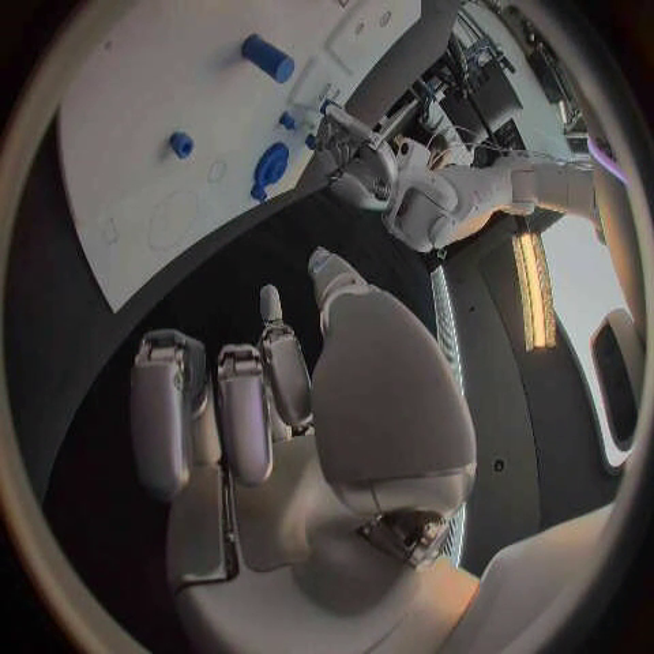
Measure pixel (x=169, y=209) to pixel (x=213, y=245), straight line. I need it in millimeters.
The direct distance between pixel (x=169, y=209) and pixel (x=213, y=245) works out to 152 mm.
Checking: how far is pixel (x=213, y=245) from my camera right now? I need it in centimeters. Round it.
From where the picture was taken, pixel (x=213, y=245) is about 27 cm away.
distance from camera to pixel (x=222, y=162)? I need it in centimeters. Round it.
Measured from the camera, pixel (x=222, y=162) is 15 cm away.
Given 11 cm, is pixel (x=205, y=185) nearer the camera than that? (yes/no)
No
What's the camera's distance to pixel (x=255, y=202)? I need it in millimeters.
From the lens, pixel (x=255, y=202) is about 280 mm away.
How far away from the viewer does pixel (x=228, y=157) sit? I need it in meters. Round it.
Looking through the camera, pixel (x=228, y=157) is about 0.15 m away.
